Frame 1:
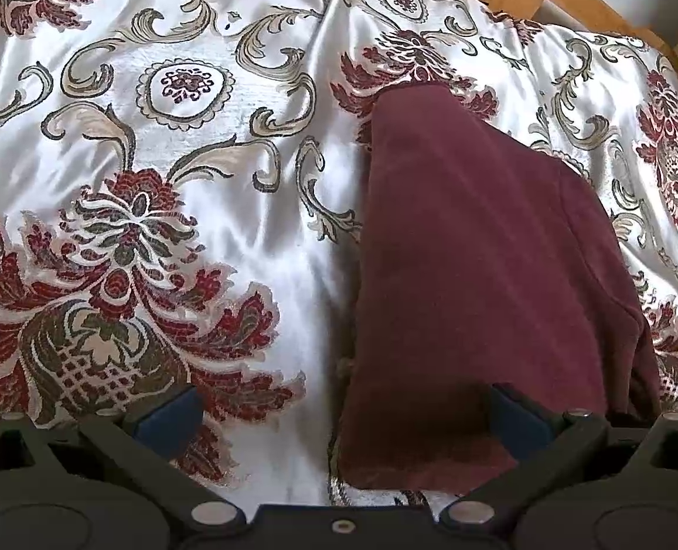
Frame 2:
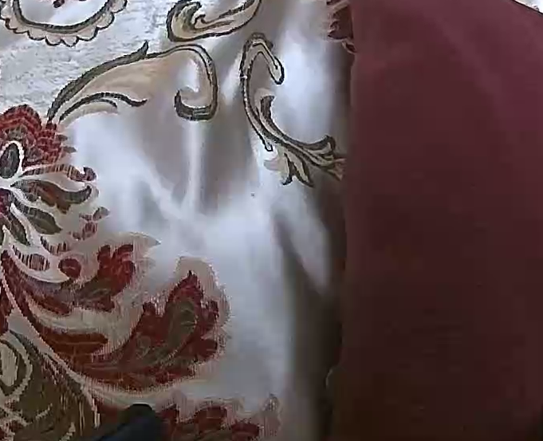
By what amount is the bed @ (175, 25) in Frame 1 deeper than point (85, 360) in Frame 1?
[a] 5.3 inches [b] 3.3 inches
[a] 5.3 inches
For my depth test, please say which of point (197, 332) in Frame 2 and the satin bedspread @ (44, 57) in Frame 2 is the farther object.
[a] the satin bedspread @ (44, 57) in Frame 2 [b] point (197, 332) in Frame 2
[a] the satin bedspread @ (44, 57) in Frame 2
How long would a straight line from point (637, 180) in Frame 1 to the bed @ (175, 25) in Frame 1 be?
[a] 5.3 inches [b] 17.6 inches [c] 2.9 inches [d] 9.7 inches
[b] 17.6 inches
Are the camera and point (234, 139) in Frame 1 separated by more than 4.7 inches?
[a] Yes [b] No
[a] Yes
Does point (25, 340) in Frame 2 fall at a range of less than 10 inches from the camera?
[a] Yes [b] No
[a] Yes
